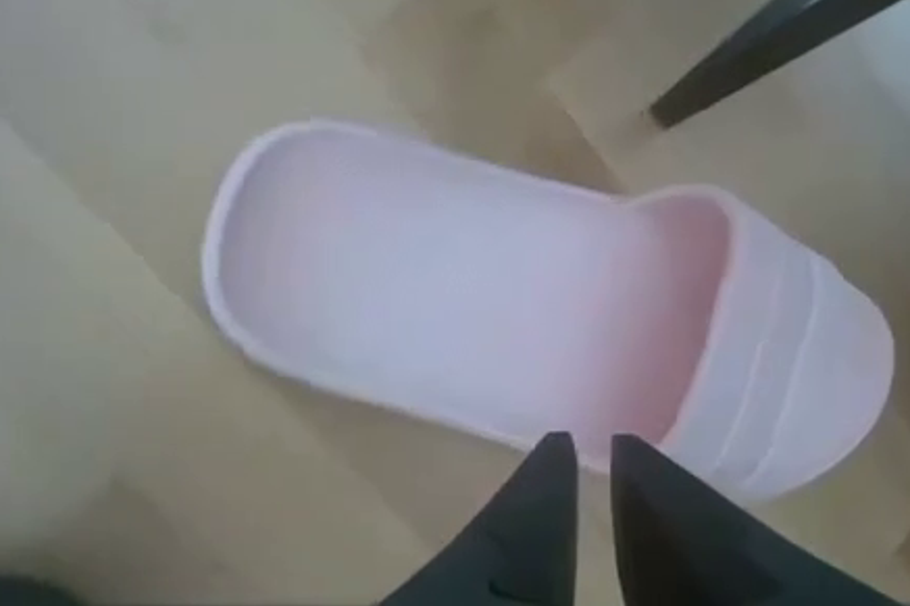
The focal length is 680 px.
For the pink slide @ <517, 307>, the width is 8.3cm.
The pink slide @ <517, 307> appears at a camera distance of 20.9cm.
